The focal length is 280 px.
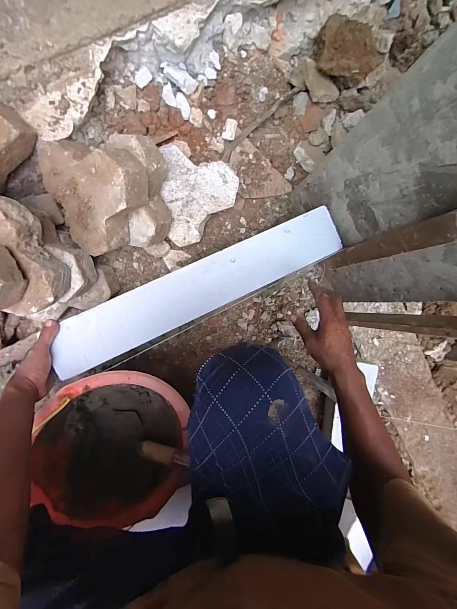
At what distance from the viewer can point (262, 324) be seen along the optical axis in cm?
76.0

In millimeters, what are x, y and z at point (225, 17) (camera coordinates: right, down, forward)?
(-5, -596, 574)

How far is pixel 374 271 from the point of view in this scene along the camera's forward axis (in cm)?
55.6

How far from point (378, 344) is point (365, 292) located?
0.244m

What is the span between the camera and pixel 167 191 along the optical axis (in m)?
0.591

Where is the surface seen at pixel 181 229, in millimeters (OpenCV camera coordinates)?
(-105, -169, 620)

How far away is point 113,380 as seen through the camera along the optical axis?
1.620 feet

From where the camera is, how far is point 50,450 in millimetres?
523

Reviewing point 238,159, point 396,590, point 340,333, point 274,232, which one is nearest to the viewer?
point 396,590

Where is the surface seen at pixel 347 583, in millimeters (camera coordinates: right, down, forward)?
(100, 235, 233)

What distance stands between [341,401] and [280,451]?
187mm

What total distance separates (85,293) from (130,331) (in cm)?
16.6

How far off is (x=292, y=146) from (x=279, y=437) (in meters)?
0.703

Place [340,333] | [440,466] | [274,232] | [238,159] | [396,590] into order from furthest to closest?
1. [440,466]
2. [238,159]
3. [274,232]
4. [340,333]
5. [396,590]

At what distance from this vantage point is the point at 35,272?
0.445m

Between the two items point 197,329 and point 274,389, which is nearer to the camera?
point 274,389

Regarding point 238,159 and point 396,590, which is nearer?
point 396,590

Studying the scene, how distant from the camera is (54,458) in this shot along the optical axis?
539mm

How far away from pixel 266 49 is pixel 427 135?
502 millimetres

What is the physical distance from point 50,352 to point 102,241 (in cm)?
22.0

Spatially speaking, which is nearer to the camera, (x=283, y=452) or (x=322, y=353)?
(x=283, y=452)

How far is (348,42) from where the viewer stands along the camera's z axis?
2.151 ft

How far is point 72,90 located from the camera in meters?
0.497
